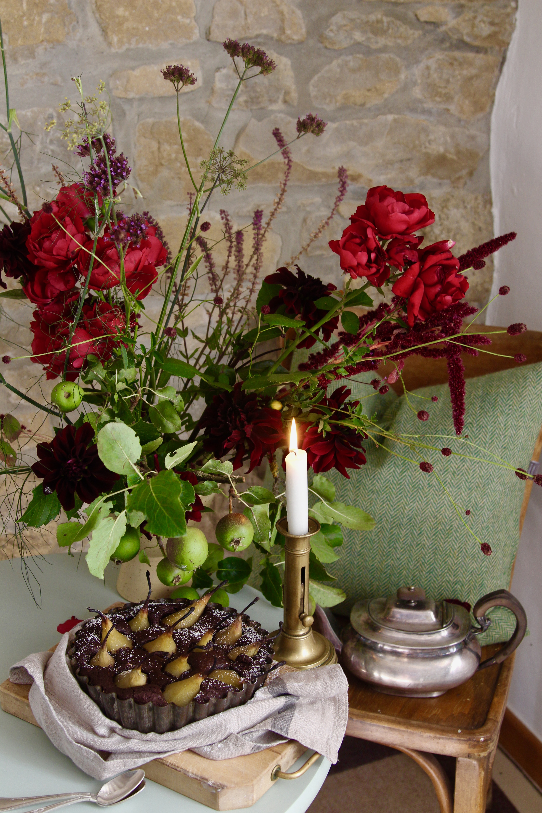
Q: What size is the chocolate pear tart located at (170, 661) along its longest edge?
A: around 197 millimetres
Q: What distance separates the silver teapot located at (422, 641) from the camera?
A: around 1139 millimetres
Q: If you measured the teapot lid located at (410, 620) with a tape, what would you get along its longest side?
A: around 146 millimetres
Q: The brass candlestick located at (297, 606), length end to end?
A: around 160 millimetres
